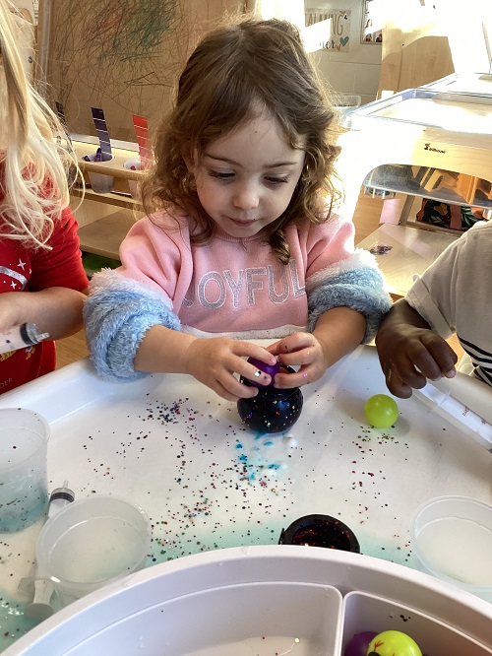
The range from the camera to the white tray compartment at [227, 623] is 65.4 cm.
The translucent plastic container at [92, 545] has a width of 8.9 cm.
